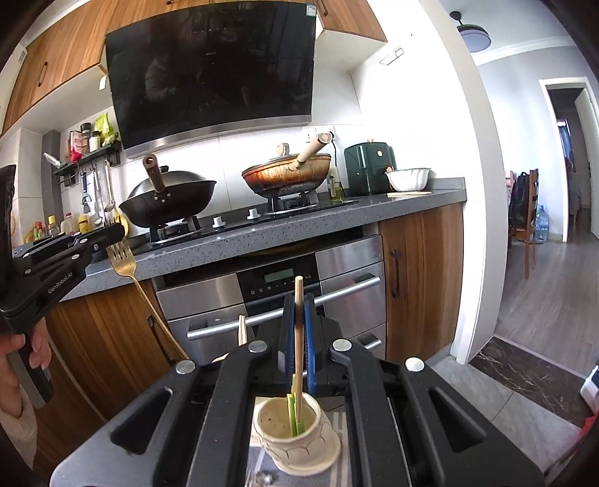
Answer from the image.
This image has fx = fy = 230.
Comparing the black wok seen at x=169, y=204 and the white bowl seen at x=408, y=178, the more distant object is the white bowl.
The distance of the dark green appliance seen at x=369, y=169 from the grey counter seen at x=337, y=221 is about 57.4 centimetres.
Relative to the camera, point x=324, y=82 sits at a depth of 103.2 centimetres.
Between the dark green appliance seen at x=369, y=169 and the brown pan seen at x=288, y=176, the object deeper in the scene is the dark green appliance.
